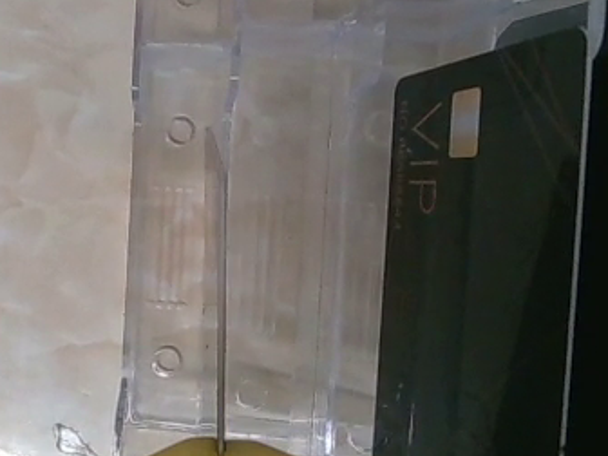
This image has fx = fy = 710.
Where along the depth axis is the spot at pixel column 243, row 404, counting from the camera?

roughly 7.5 inches

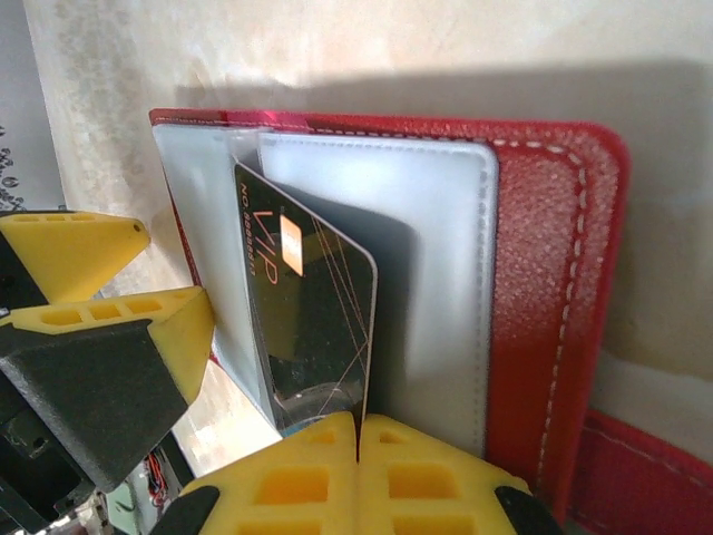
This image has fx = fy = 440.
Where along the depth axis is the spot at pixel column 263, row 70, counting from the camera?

roughly 4.4 inches

